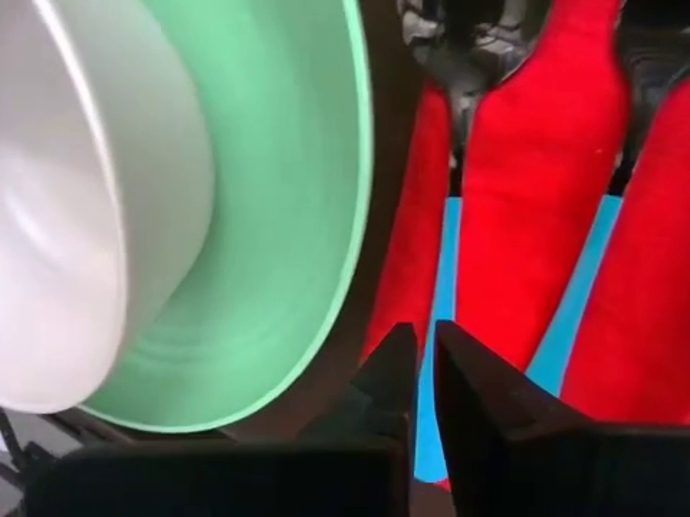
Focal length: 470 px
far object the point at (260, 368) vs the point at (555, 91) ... The point at (260, 368)
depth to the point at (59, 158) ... 21 cm
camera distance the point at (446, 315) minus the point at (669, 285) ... 4 cm
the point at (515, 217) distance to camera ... 14 cm
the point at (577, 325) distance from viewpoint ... 14 cm
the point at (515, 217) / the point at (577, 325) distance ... 4 cm
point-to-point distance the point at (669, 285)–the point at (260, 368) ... 14 cm
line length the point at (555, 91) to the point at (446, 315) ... 8 cm
